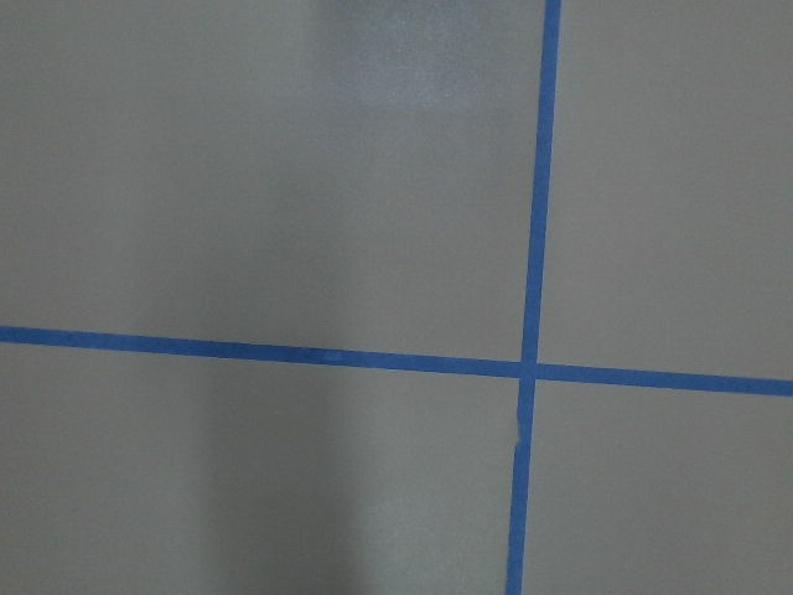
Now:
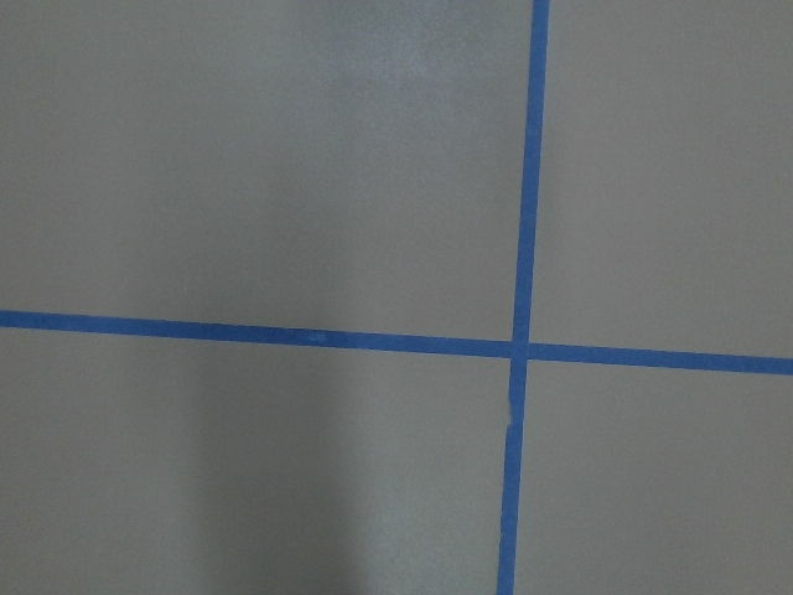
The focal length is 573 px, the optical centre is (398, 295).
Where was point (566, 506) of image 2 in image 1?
[573, 522]
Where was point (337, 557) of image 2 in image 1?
[350, 569]
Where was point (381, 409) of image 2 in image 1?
[393, 426]
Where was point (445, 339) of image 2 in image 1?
[456, 358]
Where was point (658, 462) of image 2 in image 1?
[662, 481]
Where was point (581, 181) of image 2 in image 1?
[588, 207]
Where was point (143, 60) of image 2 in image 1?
[168, 89]
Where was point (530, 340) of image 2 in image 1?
[539, 360]
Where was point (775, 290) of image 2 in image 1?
[776, 314]
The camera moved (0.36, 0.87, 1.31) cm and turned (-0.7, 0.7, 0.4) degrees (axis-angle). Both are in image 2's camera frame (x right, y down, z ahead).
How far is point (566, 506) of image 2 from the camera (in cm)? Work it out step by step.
Same point in image 1: (573, 522)
Lens distortion: small
Corrected for the turn = (573, 522) rotated by (0.7, -0.7, -0.4) degrees = (566, 512)
Disparity in y = 512 - 506 = 6 px, too small to triangulate
Estimated depth ≈ 34.0 cm
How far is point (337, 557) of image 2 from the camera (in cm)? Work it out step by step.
Same point in image 1: (350, 569)
Lens distortion: small
Corrected for the turn = (350, 569) rotated by (0.7, -0.7, -0.4) degrees = (345, 561)
Disparity in x = 345 - 337 = 8 px, too small to triangulate
Estimated depth ≈ 33.8 cm
